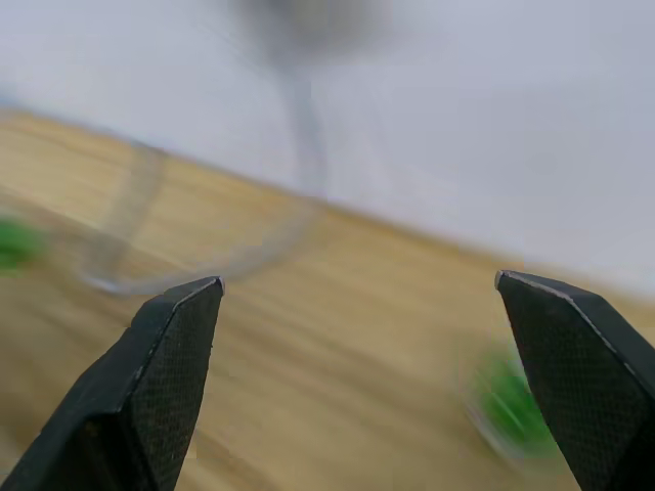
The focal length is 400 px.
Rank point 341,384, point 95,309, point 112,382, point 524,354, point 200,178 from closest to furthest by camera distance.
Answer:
point 112,382, point 524,354, point 341,384, point 95,309, point 200,178

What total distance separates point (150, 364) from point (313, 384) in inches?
5.73

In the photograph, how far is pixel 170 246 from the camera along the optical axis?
0.923 ft

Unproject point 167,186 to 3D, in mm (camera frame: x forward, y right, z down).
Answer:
(330, -134, -52)

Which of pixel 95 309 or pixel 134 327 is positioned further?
pixel 95 309

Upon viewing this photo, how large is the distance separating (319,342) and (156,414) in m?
0.156

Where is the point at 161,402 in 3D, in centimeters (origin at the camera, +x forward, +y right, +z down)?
(6.7, -2.8, 2.6)

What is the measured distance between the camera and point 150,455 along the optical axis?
0.063 m

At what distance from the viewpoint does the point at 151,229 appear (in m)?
0.297

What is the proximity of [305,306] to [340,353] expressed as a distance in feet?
0.123

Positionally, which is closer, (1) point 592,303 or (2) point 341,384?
(1) point 592,303

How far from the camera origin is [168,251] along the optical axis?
10.96 inches

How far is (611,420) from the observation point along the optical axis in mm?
64

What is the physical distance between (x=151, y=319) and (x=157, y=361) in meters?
0.010

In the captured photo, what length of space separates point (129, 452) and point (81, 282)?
0.253m

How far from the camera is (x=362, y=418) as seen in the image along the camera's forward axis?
0.608 feet

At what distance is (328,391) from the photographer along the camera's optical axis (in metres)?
0.197

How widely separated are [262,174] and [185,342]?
0.858 feet

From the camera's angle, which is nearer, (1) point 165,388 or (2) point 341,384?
(1) point 165,388

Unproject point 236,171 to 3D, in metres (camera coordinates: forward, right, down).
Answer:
(0.332, -0.076, -0.065)

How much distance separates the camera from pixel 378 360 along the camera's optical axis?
0.206 m

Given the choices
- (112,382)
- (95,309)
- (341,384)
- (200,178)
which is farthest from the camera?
(200,178)

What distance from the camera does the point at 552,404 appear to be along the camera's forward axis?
0.257 ft
